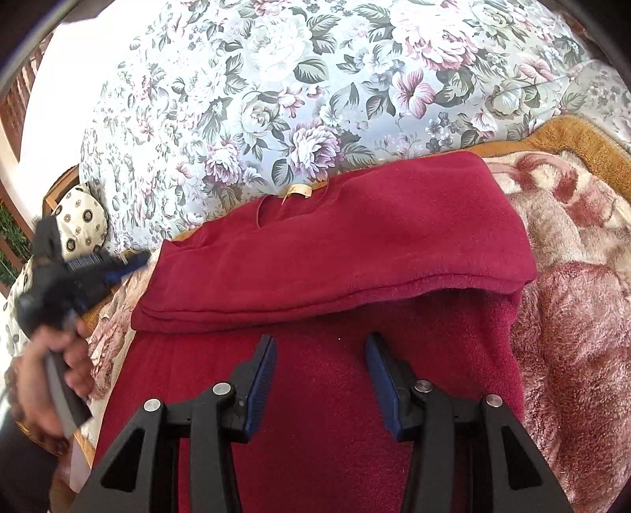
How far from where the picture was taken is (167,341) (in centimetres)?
19.2

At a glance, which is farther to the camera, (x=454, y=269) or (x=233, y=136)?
(x=233, y=136)

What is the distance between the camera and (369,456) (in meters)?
0.079

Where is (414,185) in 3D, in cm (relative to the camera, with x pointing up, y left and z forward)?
(6.1, -6.3, 14.2)

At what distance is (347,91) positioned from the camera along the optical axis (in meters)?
0.238

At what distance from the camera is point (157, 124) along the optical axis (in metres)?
0.344

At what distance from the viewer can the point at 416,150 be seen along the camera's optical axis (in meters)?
0.258

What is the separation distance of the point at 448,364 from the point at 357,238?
0.085 metres

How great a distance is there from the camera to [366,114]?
0.246 metres

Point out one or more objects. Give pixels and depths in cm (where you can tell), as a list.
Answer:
- floral pillow (300, 91): 25.4 cm
- cream neck label (298, 191): 27.9 cm
- dark red sweater (335, 252): 13.9 cm
- small patterned cushion (81, 220)

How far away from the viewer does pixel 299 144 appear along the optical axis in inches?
11.51

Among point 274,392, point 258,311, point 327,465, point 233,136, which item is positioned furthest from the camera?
point 233,136

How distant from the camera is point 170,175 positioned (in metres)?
0.381

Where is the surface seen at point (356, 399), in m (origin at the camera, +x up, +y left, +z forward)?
(-0.054, -0.018, 0.100)

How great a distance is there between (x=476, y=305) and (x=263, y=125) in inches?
13.27

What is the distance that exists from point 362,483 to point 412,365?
0.184 ft

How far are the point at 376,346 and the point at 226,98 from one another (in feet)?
1.319

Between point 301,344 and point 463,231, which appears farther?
point 301,344
